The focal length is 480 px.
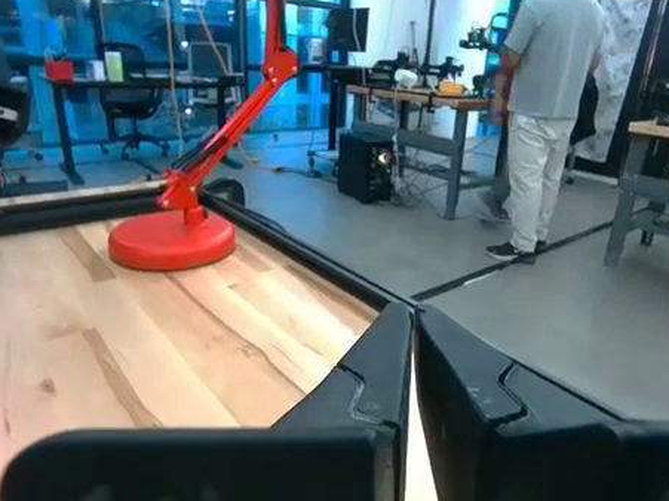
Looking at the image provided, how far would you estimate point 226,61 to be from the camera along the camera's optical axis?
3846mm

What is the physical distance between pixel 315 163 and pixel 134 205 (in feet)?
11.173

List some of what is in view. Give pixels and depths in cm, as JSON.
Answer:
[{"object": "person", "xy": [546, 108], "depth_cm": 206.9}]

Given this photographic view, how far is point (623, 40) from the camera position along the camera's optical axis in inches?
131.43

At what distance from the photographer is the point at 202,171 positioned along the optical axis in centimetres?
61.5

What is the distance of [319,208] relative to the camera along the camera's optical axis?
3.116m

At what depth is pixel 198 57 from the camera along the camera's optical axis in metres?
3.811

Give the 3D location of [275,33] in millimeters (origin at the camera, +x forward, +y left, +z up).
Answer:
(568, 68, 253)

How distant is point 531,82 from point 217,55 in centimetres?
252.9

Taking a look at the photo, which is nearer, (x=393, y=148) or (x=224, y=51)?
(x=393, y=148)

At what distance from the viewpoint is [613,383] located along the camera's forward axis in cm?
154.0

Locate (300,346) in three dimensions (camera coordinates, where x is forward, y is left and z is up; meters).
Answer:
(0.432, 0.029, -0.085)

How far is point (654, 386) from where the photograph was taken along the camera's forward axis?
1.529m

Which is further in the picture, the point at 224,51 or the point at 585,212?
the point at 224,51

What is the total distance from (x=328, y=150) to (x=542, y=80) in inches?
98.16

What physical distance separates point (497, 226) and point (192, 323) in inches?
108.43

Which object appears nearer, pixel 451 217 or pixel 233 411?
pixel 233 411

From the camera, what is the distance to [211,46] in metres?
3.732
